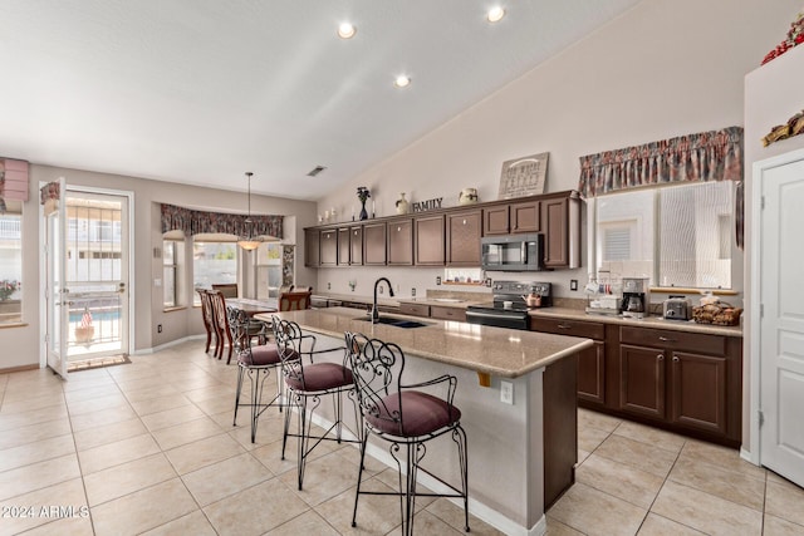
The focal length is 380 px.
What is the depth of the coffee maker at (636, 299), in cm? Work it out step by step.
Edge pixels: (634, 277), (634, 314)
Actual size: about 34.9 cm
Apparent size = 314 - 277 = 37 px
Depth = focal length * actual size / apparent size = 380 * 34.9 / 37 = 358.4 cm
